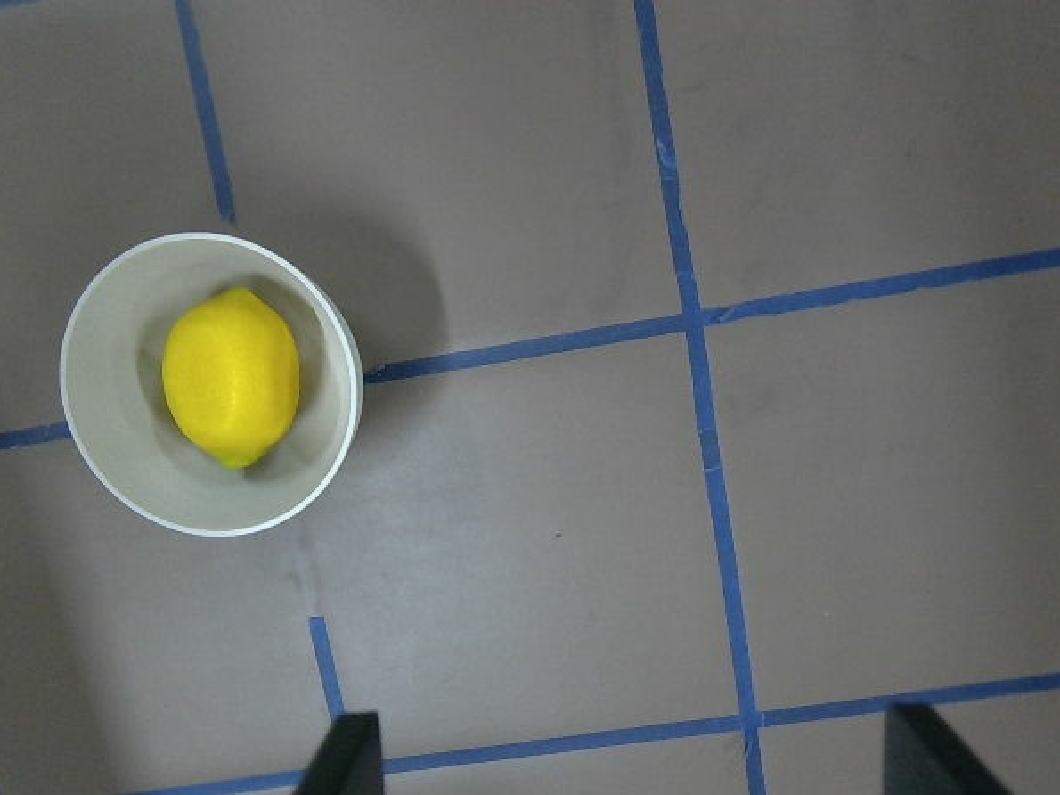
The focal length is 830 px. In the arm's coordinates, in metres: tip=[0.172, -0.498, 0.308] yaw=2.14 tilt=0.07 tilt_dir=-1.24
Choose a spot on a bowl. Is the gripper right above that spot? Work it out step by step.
Bowl: at (129, 441)
Spot straight below the gripper: (626, 476)
Gap right in the picture ≈ -0.263 m
Gap up in the picture ≈ 0.029 m
Picture right, in the arm's axes = (cos(yaw), sin(yaw)) = (cos(2.14), sin(2.14)) = (-0.539, 0.842)
Picture up, in the arm's axes = (-sin(yaw), cos(yaw)) = (-0.842, -0.539)
Move = gap right * picture right + gap up * picture up = -0.263 * (-0.539, 0.842) + 0.029 * (-0.842, -0.539) = (0.117, -0.237) m
Target = tip + move = (0.172, -0.498) + (0.117, -0.237) = (0.289, -0.735) m
Length of the move = sqrt(0.117^2 + (-0.237)^2) = 0.264 m
Lined up (within 0.02 m)? 0.264 >= 0.02, so no
